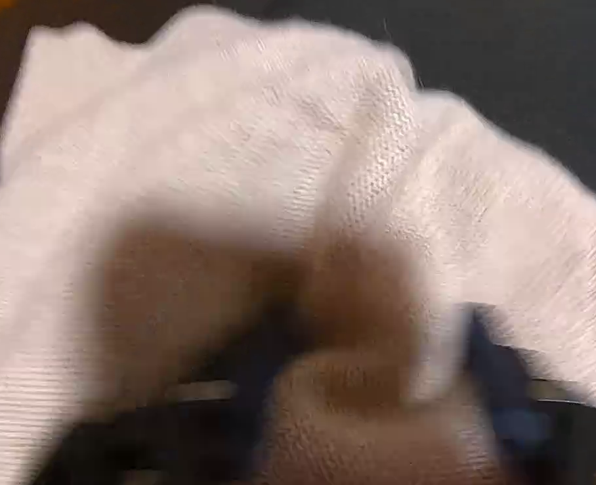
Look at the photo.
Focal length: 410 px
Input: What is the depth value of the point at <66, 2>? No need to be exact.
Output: 49 cm
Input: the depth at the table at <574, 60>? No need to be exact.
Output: 21 cm
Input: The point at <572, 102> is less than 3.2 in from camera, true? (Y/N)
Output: N
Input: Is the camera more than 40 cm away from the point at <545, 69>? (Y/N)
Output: N
